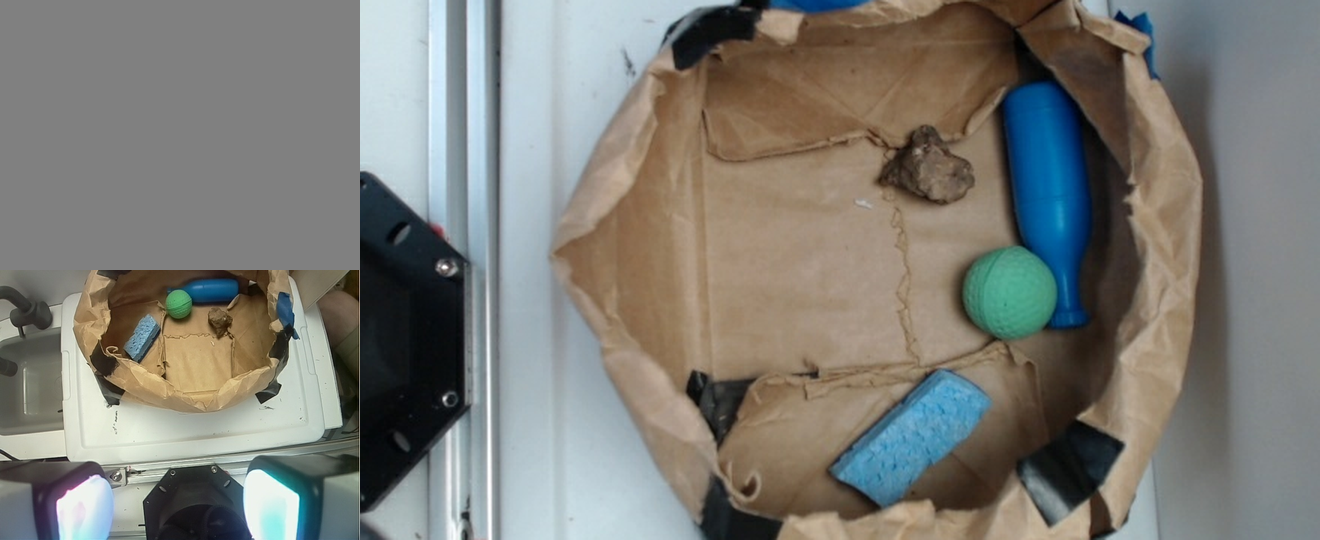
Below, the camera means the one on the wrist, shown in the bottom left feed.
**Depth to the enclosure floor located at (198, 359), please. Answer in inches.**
11.3 in

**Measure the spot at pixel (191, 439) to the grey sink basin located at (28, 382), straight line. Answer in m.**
0.292 m

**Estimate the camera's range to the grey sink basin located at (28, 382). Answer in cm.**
30.4 cm

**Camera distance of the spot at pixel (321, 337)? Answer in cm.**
28.9 cm

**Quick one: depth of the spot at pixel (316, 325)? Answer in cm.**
29.1 cm

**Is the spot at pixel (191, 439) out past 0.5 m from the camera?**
No

